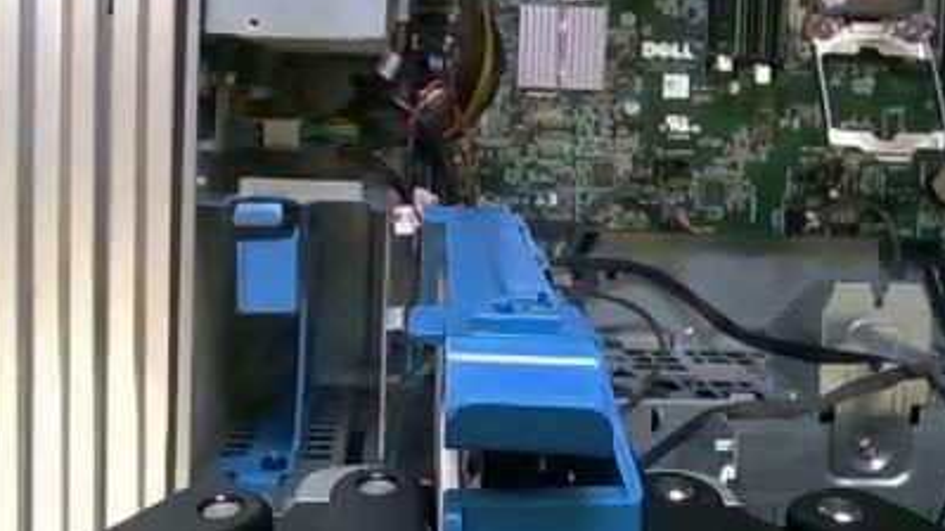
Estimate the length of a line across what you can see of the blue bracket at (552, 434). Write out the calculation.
Actual size ≈ 2.1 cm
Edge pixels: (448, 449), (622, 425)
Apparent size = √((622 - 448)² + (449 - 425)²) = 176 px
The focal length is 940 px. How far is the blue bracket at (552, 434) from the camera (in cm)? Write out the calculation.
Depth = focal length · actual size / apparent size = 940 · 2.1 / 176 = 11.2 cm
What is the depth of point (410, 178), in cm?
43.5
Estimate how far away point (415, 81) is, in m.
0.460
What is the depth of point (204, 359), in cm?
35.6
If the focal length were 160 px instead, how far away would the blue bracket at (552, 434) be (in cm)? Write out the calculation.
Depth = focal length · actual size / apparent size = 160 · 2.1 / 176 = 1.9 cm
